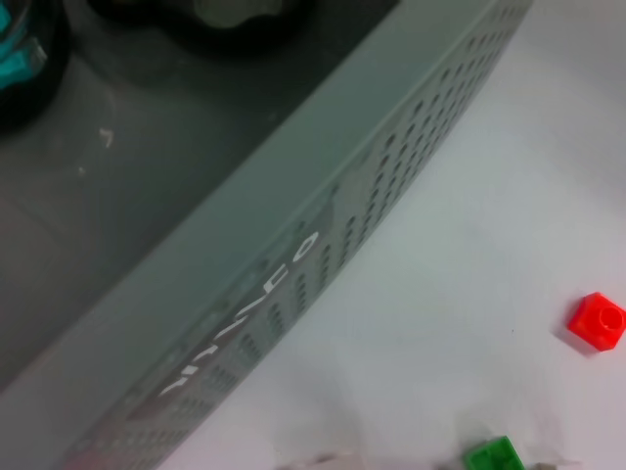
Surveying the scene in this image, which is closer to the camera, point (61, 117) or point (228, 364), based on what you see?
point (228, 364)

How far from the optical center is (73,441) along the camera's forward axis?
0.066 meters

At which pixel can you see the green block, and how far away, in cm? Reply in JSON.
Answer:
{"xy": [494, 455], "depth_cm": 20.8}

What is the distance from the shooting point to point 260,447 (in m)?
0.215

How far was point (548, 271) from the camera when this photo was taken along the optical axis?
0.234 m

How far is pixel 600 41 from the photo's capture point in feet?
0.860

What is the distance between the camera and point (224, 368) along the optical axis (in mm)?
153

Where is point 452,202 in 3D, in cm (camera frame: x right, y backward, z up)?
(5.9, -24.1, 1.5)

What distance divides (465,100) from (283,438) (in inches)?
5.27

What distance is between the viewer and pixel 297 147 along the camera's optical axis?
76 mm

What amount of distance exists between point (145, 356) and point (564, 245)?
0.680 ft

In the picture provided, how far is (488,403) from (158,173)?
0.155 meters

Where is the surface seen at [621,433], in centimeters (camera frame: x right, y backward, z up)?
(11.4, -21.7, -7.0)

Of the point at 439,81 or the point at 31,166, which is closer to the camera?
the point at 439,81

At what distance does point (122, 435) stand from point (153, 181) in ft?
0.460

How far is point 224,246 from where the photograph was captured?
2.84 inches

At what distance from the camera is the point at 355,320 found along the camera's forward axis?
0.228 metres

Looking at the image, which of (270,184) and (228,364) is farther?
(228,364)
